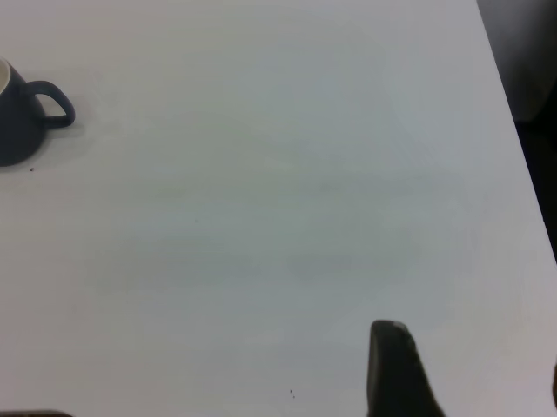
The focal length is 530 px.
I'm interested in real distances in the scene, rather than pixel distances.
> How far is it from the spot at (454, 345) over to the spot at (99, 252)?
About 340mm
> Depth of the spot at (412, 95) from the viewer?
About 604mm
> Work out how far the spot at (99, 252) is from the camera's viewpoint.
About 517mm
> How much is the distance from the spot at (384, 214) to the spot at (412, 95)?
About 160mm
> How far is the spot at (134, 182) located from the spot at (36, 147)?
About 116mm
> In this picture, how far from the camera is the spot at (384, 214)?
About 531mm
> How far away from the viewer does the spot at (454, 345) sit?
About 468mm
